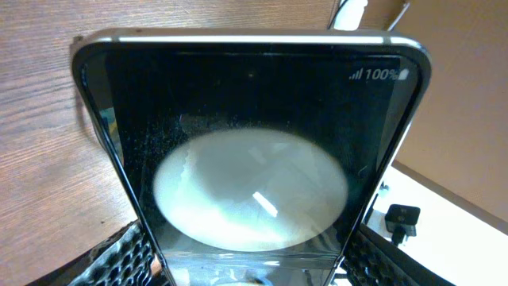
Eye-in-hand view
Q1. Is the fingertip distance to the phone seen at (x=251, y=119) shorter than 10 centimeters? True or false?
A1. True

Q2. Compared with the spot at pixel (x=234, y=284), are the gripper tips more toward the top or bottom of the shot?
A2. Top

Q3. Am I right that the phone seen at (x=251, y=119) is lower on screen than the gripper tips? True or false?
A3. False

